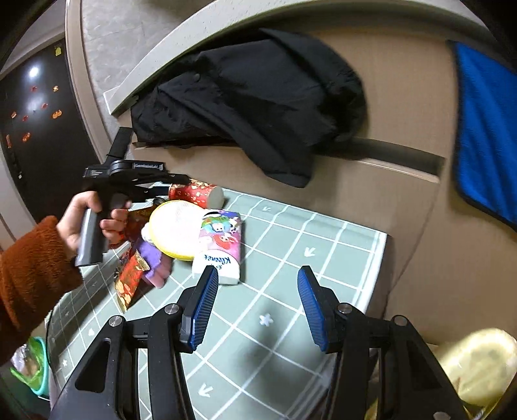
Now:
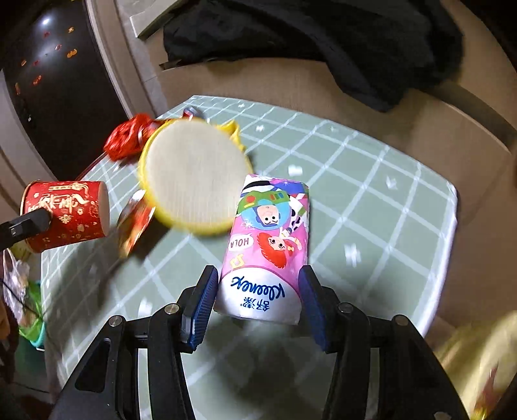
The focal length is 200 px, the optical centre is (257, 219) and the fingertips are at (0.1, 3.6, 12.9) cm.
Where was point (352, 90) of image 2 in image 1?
[272, 173]
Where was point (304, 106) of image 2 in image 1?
[244, 188]
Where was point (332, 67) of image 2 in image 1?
[249, 154]
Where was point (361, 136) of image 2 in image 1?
[290, 210]
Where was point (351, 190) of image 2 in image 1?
[272, 265]
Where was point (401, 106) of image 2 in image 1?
[317, 176]
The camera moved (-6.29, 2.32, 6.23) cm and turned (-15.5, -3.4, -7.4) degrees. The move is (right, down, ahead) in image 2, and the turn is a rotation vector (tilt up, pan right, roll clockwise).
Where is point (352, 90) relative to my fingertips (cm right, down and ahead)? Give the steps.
In image 1: (272, 173)
Lens distortion: too large to triangulate
Depth ≈ 18.0 cm
Right of the camera ≈ 11.3 cm
Down from the camera ≈ -15.2 cm
From the fingertips = (right, down, depth) - fingertips = (11.3, -15.2, 18.0) - (0.1, 3.6, 12.9) = (11.2, -18.8, 5.1) cm
Between the fingers? no
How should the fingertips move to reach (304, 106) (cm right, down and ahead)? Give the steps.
In image 1: (244, 188)
Lens distortion: too large to triangulate
Depth ≈ 27.2 cm
Right of the camera ≈ 7.5 cm
Down from the camera ≈ -17.8 cm
From the fingertips = (right, down, depth) - fingertips = (7.5, -17.8, 27.2) - (0.1, 3.6, 12.9) = (7.4, -21.4, 14.3) cm
Between the fingers? no
